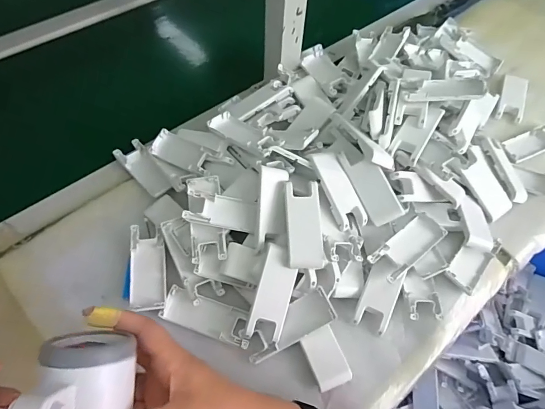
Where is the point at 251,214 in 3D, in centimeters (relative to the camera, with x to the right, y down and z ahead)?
(-2.5, 1.2, 45.8)

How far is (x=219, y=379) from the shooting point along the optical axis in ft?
0.918

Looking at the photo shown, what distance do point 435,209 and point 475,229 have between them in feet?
0.178

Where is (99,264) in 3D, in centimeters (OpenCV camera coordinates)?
(-20.3, 7.1, 46.0)

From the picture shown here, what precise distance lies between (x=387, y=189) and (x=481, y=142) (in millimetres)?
187

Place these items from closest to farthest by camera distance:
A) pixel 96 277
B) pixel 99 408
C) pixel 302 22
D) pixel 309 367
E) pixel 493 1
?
pixel 99 408 < pixel 309 367 < pixel 96 277 < pixel 302 22 < pixel 493 1

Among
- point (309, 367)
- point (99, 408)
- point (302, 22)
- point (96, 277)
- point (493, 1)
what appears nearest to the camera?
point (99, 408)

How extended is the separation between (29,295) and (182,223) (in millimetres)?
189

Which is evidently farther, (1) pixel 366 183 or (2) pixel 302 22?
(2) pixel 302 22

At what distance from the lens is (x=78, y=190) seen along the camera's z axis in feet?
1.660

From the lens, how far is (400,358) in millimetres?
430

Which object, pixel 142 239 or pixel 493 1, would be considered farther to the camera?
pixel 493 1

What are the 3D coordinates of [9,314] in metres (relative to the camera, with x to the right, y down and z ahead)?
(-0.291, 0.121, 0.433)

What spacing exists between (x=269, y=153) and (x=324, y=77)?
0.167 metres

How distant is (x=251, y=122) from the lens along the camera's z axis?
52.6 centimetres

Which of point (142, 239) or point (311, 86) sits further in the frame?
point (311, 86)

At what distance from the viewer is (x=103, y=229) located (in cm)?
47.0

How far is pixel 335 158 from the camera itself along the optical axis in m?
0.473

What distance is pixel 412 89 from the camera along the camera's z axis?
1.640ft

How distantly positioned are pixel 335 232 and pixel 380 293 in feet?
0.287

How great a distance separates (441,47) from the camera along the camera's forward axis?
0.636 m

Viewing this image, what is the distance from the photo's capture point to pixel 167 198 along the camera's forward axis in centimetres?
49.5

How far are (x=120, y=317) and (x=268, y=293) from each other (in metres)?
0.169
